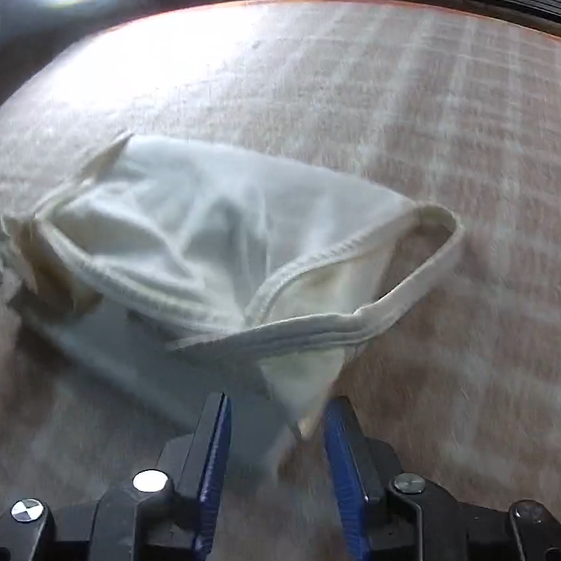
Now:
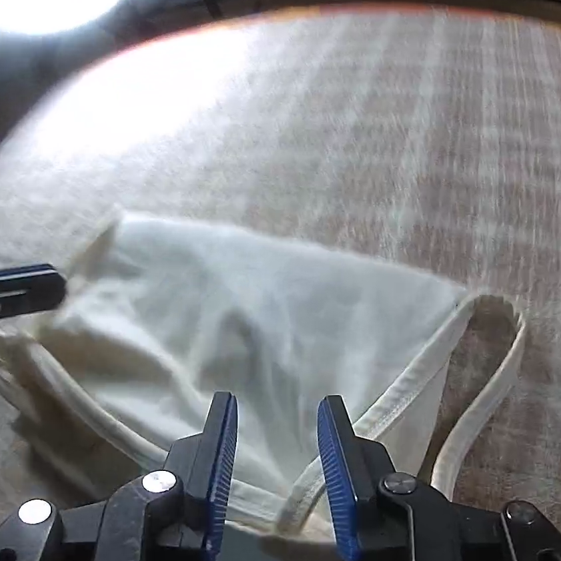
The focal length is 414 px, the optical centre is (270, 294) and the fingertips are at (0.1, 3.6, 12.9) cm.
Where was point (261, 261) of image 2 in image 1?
[247, 166]
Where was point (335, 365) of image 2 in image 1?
[299, 236]
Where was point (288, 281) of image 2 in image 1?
[268, 180]
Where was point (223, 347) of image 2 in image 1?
[209, 223]
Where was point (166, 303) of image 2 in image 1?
[164, 197]
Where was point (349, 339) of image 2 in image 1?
[312, 220]
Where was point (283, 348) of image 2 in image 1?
[257, 224]
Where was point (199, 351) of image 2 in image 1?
[188, 227]
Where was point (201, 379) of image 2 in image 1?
[189, 247]
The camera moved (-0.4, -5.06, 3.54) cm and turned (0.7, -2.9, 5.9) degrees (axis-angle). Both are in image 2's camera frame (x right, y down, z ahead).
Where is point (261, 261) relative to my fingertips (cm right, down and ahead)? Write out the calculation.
In image 1: (247, 166)
Lens distortion: small
Corrected for the turn = (247, 166) rotated by (-0.7, 2.9, -5.9) degrees = (255, 174)
Disparity in y = 174 − 261 = -87 px
Pixels from centre = 174 − 294 = -120 px
Depth = (focal length × move down − pixels from centre × move ahead) ÷ disparity = (414 × (-5.06) − (-120) × 3.54) ÷ (-87) = (-2094.84 − (-424.8)) ÷ (-87) = -1670.04 ÷ (-87) = 19.2 cm
Right of the camera = (x − centre x) × depth ÷ focal length = (261 − 270) × 19.2 ÷ 414 = -0.4 cm
Down from the camera = (y − centre y) × depth ÷ focal length = (261 − 294) × 19.2 ÷ 414 = -1.5 cm
Offset = (right, down, depth) − fingertips = (-0.4, -1.5, 19.2) − (0.1, 3.6, 12.9) = (-0.5, -5.1, 6.3) cm
Between the fingers? no
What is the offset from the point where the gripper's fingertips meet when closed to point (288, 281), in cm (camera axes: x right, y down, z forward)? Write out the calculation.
In image 1: (268, 180)
Lens distortion: small
Corrected for the turn = (268, 180) rotated by (-0.7, 2.9, -5.9) degrees = (277, 185)
Disparity in y = 185 − 281 = -96 px
Pixels from centre = 185 − 294 = -109 px
Depth = (focal length × move down − pixels from centre × move ahead) ÷ disparity = (414 × (-5.06) − (-109) × 3.54) ÷ (-96) = (-2094.84 − (-385.86)) ÷ (-96) = -1708.98 ÷ (-96) = 17.8 cm
Right of the camera = (x − centre x) × depth ÷ focal length = (288 − 270) × 17.8 ÷ 414 = 0.8 cm
Down from the camera = (y − centre y) × depth ÷ focal length = (281 − 294) × 17.8 ÷ 414 = -0.6 cm
Offset = (right, down, depth) − fingertips = (0.8, -0.6, 17.8) − (0.1, 3.6, 12.9) = (0.7, -4.2, 4.9) cm
Between the fingers? no
